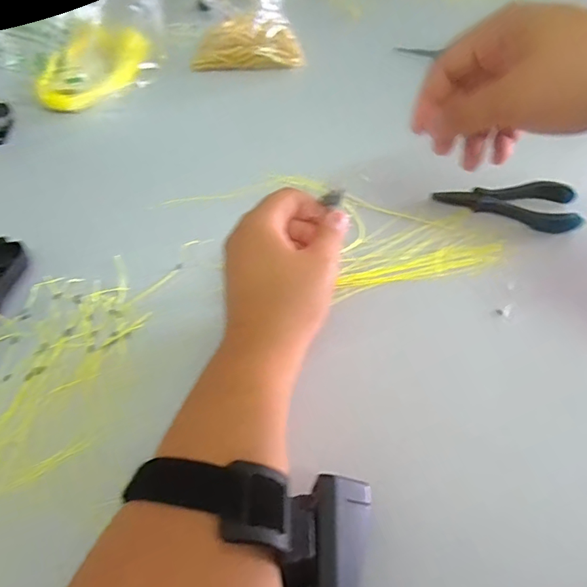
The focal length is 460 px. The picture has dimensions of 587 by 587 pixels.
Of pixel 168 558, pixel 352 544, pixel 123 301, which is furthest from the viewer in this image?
pixel 123 301

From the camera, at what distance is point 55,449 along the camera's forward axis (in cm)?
28.6

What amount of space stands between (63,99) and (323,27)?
1.467ft

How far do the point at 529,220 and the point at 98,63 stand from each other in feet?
1.561

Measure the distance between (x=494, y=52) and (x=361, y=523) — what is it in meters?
0.267

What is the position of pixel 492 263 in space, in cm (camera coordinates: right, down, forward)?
(15.9, -2.4, 37.2)

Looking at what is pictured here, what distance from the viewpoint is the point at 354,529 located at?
0.234 meters

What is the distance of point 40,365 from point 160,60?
17.39 inches

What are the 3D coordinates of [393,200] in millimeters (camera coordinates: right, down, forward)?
(182, -170, 846)

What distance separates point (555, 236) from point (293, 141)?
517 mm

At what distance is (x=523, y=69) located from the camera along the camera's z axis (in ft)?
0.852

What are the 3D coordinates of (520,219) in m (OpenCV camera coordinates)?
(0.197, -0.065, 0.403)

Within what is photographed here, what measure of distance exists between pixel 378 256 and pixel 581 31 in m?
0.196

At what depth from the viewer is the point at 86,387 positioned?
12.55 inches

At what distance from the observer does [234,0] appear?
67.2cm

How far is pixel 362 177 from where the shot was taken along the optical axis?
848mm

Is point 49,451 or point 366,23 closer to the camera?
point 49,451

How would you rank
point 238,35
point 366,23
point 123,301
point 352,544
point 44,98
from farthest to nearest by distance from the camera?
1. point 366,23
2. point 238,35
3. point 44,98
4. point 123,301
5. point 352,544

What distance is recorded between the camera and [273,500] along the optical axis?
21.0 cm

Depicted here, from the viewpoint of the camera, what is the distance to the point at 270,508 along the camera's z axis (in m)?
0.207

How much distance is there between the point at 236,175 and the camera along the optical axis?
2.580ft

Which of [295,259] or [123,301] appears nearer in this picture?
[295,259]

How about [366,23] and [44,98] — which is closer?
[44,98]
